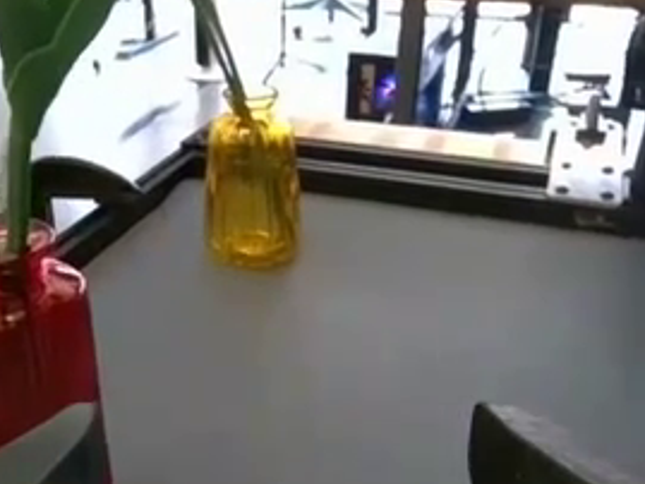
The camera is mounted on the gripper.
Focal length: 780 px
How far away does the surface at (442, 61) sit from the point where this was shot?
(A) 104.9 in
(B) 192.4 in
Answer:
A
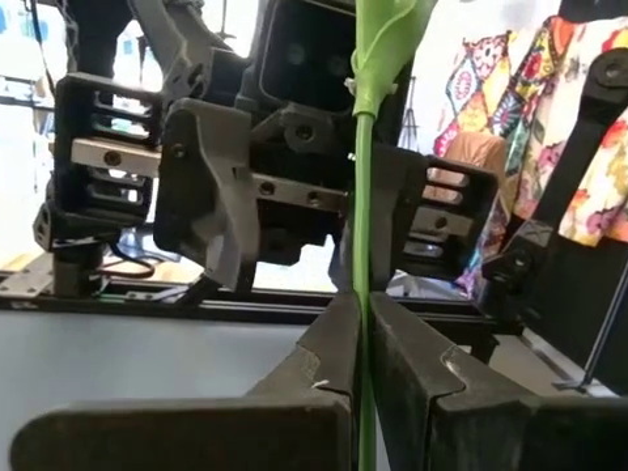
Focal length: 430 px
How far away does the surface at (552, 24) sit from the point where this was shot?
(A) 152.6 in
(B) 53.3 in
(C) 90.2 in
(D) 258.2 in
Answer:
C
